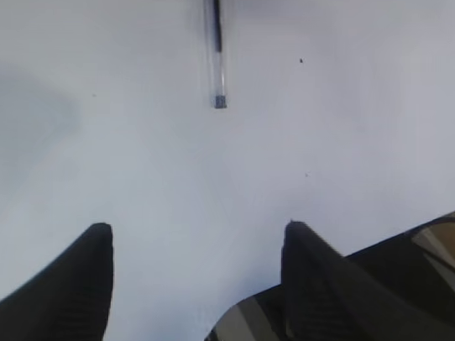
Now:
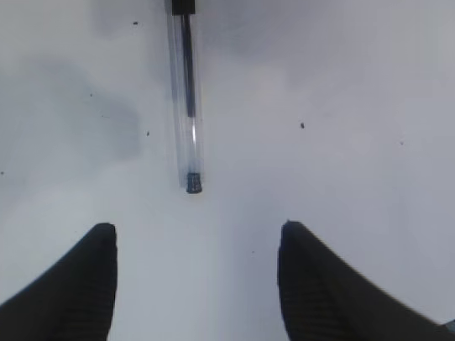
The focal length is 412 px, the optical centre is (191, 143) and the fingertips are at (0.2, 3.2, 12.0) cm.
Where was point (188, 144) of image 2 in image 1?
[217, 74]
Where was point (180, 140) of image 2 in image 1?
[210, 70]
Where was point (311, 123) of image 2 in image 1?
[308, 59]
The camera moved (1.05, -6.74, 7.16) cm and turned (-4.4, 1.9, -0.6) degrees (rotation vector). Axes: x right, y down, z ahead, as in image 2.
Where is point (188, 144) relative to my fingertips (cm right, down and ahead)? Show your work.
Match in image 1: (217, 74)
Lens distortion: small
Corrected for the turn = (217, 74) rotated by (4.4, -1.9, 0.6) degrees = (205, 41)
Disparity in y = 41 - 144 = -103 px
Pixels from centre = 41 - 143 = -102 px
Depth = (focal length · move down - pixels from centre · move ahead) / disparity = (412 · (-6.74) - (-102) · 7.16) / (-103) = (-2776.88 - (-730.32)) / (-103) = -2046.56 / (-103) = 19.9 cm
Right of the camera = (x - centre x) · depth / focal length = (188 - 191) · 19.9 / 412 = -0.1 cm
Down from the camera = (y - centre y) · depth / focal length = (144 - 143) · 19.9 / 412 = 0.0 cm
Offset = (right, down, depth) - fingertips = (-0.1, 0.0, 19.9) - (0.2, 3.2, 12.0) = (-0.3, -3.2, 7.9) cm
Between the fingers? no
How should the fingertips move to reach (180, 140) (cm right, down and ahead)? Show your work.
Match in image 1: (210, 70)
Lens distortion: small
Corrected for the turn = (210, 70) rotated by (4.4, -1.9, 0.6) degrees = (197, 37)
Disparity in y = 37 - 140 = -103 px
Pixels from centre = 37 - 143 = -106 px
Depth = (focal length · move down - pixels from centre · move ahead) / disparity = (412 · (-6.74) - (-106) · 7.16) / (-103) = (-2776.88 - (-758.96)) / (-103) = -2017.92 / (-103) = 19.6 cm
Right of the camera = (x - centre x) · depth / focal length = (180 - 191) · 19.6 / 412 = -0.5 cm
Down from the camera = (y - centre y) · depth / focal length = (140 - 143) · 19.6 / 412 = -0.1 cm
Offset = (right, down, depth) - fingertips = (-0.5, -0.1, 19.6) - (0.2, 3.2, 12.0) = (-0.7, -3.3, 7.6) cm
Between the fingers? no
